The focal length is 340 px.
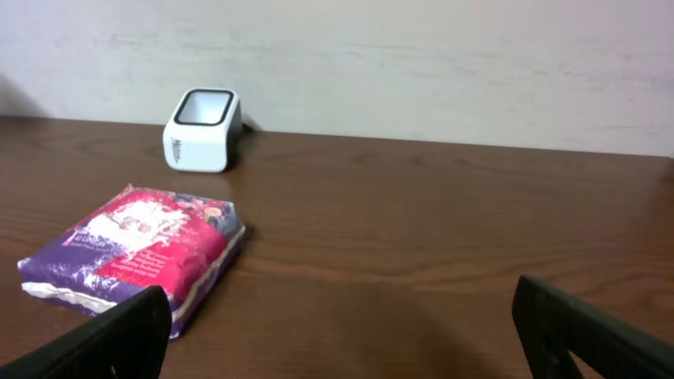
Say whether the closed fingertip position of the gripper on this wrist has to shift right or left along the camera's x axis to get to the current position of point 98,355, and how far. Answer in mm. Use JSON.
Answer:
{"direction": "left", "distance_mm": 47}

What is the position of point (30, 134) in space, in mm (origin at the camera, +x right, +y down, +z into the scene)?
(-504, -89, 561)

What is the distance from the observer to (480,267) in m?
0.34

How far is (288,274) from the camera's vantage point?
32.1 centimetres

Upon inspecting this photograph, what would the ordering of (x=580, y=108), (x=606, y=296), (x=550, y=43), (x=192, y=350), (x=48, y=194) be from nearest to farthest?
(x=192, y=350) < (x=606, y=296) < (x=48, y=194) < (x=550, y=43) < (x=580, y=108)

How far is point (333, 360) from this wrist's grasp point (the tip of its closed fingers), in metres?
0.18

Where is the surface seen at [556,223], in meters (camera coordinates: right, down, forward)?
(0.265, 0.042, 0.404)

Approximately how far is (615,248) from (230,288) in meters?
0.41

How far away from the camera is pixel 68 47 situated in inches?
21.21

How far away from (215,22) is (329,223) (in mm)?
354

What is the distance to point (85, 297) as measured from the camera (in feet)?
0.83

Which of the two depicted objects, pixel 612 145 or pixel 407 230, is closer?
pixel 407 230

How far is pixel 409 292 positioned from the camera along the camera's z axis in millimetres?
308

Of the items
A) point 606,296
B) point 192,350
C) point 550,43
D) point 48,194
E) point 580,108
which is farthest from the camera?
point 580,108

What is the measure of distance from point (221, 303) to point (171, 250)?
6.5cm

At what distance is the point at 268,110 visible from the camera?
577mm

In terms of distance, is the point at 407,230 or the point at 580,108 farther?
the point at 580,108

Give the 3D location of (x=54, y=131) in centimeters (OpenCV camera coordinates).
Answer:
(-47.7, -9.7, 57.6)

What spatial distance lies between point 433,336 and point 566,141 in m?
0.48

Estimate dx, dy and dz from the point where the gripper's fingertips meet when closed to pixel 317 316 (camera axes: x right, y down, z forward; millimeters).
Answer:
(-13, 71, 188)

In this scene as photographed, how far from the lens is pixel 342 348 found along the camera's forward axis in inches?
10.16

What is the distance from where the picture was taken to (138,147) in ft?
1.75

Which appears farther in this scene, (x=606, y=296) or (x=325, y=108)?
(x=325, y=108)

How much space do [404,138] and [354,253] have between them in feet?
1.00

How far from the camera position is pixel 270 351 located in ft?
0.84

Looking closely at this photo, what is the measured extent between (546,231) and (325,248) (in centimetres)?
25.6

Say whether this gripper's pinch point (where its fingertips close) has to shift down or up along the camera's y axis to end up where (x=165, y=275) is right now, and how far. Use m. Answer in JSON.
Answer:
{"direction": "down", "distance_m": 0.028}
